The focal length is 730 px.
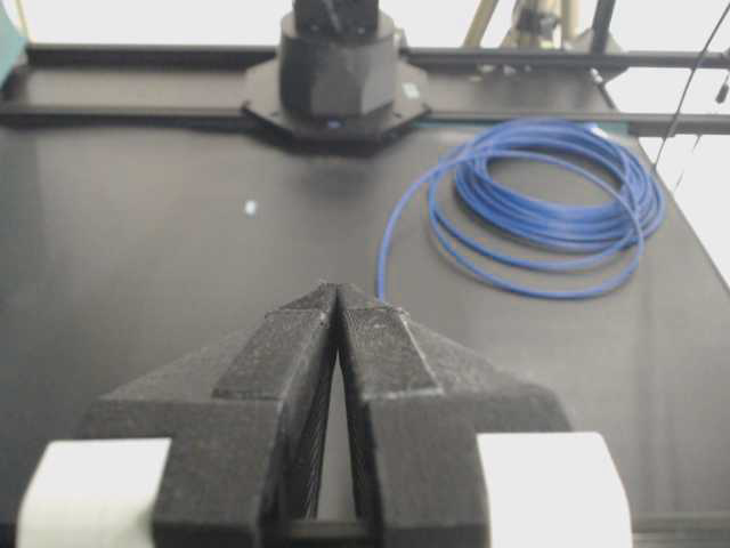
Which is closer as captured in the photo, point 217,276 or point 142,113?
point 217,276

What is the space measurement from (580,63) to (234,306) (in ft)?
1.982

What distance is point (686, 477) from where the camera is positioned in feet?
1.335

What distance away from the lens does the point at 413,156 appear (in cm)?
74.2

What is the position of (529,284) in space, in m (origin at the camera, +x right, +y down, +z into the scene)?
(0.137, 0.012, 0.558)

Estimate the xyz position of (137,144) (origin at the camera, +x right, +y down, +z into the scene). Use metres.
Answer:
(-0.225, -0.131, 0.761)

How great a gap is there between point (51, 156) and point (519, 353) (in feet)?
1.674

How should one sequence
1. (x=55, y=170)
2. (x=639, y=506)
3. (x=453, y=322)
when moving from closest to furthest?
(x=639, y=506) → (x=453, y=322) → (x=55, y=170)

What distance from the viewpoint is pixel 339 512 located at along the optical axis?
392 mm

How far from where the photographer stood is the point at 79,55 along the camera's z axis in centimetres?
90.3

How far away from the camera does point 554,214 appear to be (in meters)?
0.620

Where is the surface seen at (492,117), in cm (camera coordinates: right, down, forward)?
(15.1, -16.3, 77.9)

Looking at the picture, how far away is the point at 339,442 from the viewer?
1.418 feet

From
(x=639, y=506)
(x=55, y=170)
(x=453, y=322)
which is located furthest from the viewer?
(x=55, y=170)

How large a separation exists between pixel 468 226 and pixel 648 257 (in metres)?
0.149

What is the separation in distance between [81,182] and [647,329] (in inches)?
20.19

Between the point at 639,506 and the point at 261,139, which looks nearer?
the point at 639,506

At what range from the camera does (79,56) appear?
0.903 m

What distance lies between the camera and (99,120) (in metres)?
0.780

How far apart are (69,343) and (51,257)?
0.376 ft

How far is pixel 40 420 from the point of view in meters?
0.433
